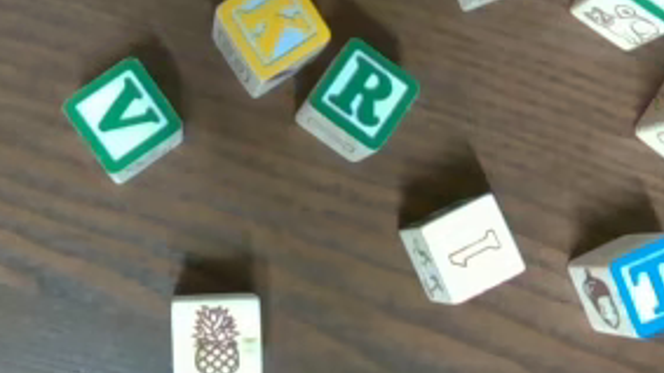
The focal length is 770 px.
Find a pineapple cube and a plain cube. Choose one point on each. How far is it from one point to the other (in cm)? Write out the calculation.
Pineapple cube: at (219, 320), depth ≈ 25.9 cm
Plain cube: at (463, 249), depth ≈ 26.7 cm
Difference in the image plane ≈ 8.8 cm
Depth difference = 26.7 - 25.9 = 0.8 cm
Total distance = √(difference in the image plane² + depth difference²) = √(8.8² + 0.8²) = 8.8 cm
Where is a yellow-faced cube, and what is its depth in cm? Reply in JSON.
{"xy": [270, 26], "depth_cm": 26.0}
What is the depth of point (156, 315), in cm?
28.7
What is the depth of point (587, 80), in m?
0.303
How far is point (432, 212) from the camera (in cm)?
29.7
